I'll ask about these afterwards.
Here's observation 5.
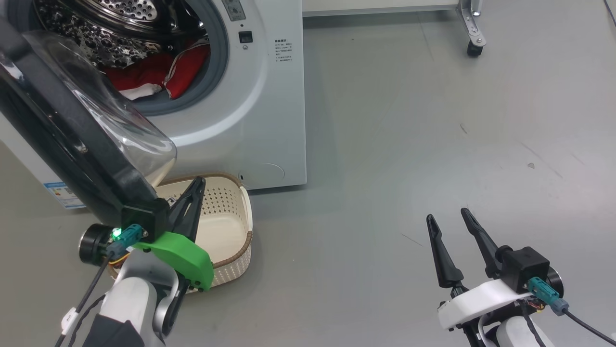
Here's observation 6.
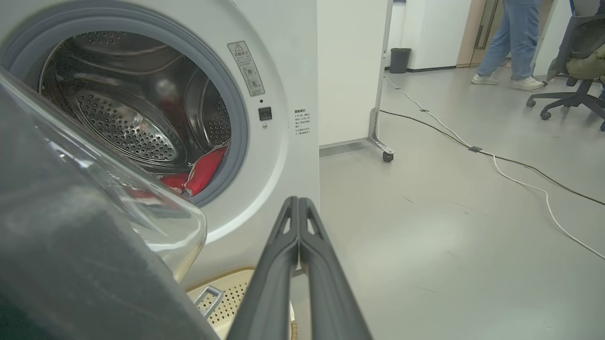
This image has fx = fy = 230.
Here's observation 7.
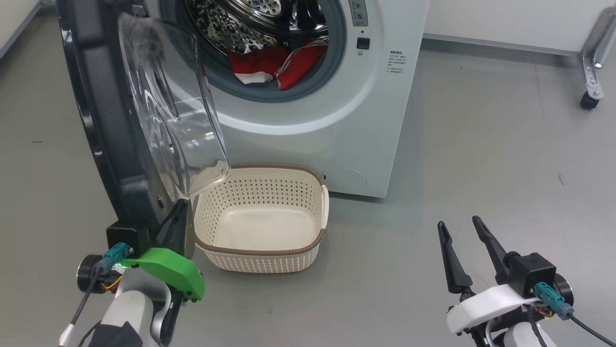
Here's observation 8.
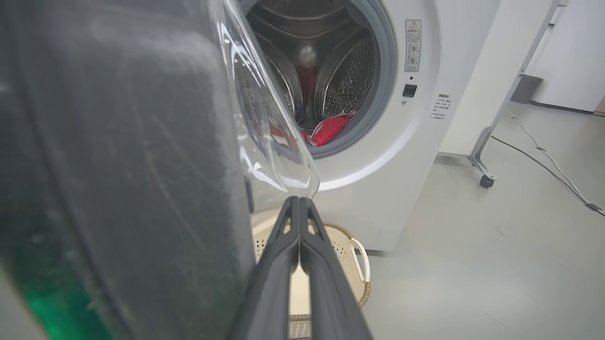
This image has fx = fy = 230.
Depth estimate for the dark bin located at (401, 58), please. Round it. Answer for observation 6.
2.83 m
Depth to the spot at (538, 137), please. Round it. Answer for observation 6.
1.32 m
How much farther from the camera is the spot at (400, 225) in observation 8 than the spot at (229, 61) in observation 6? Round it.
0.26 m
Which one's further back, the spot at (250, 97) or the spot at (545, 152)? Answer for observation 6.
The spot at (545, 152)
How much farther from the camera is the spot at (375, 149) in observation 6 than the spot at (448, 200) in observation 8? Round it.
0.34 m
